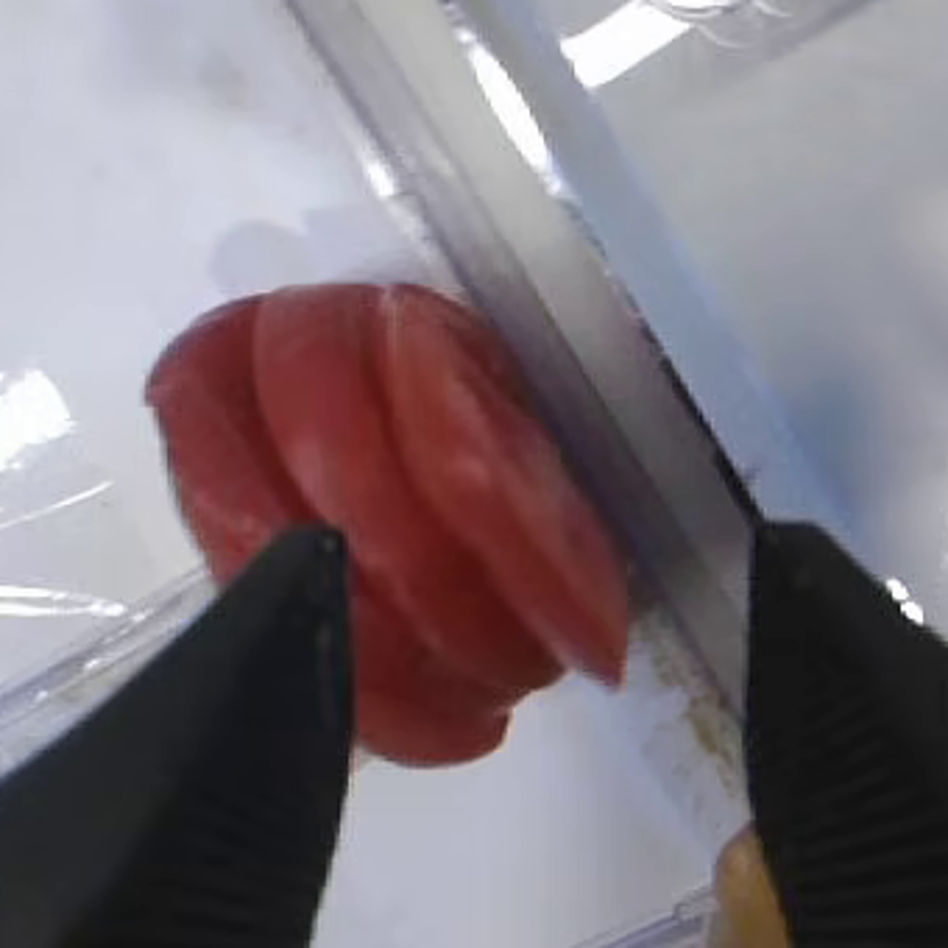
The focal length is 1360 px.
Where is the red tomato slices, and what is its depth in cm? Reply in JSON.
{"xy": [386, 497], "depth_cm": 20.7}
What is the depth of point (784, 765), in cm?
10.6
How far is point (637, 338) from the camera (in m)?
0.249
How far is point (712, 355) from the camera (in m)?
0.245
